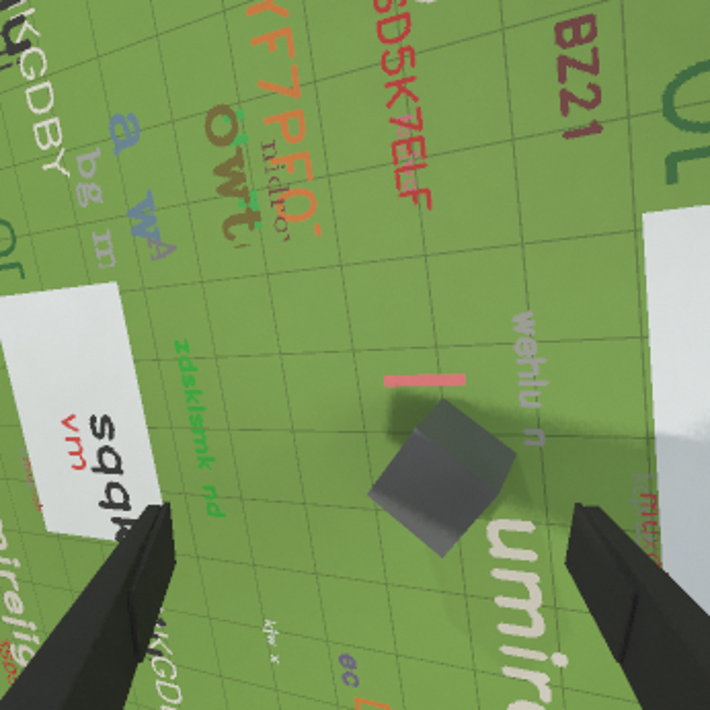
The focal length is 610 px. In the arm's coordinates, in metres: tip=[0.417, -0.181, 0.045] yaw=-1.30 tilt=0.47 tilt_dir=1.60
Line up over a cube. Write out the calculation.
Cube: at (444, 477)
Going straight down, the gripper lands at: (426, 461)
Gap right in the image ≈ 0.005 m
Gap up in the image ≈ -0.004 m
Image right, in the arm's axes = (cos(yaw), sin(yaw)) = (cos(-1.30), sin(-1.30)) = (0.267, -0.964)
Image up, in the arm's axes = (-sin(yaw), cos(yaw)) = (0.964, 0.267)
Move = gap right × image right + gap up × image up = 0.005 × (0.267, -0.964) + (-0.004) × (0.964, 0.267) = (-0.003, -0.006) m
Target = tip + move = (0.417, -0.181) + (-0.003, -0.006) = (0.414, -0.187) m
Length of the move = √((-0.003)² + (-0.006)²) = 0.007 m
Lined up before moving (within 0.02 m)? 0.007 < 0.02, so yes
